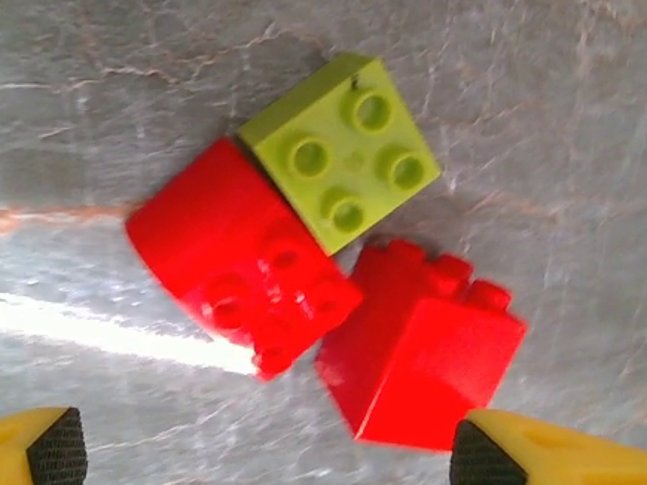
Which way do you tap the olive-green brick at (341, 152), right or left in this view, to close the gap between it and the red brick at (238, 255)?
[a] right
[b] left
[b] left

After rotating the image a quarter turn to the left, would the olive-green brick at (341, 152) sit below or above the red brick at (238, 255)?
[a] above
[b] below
[a] above

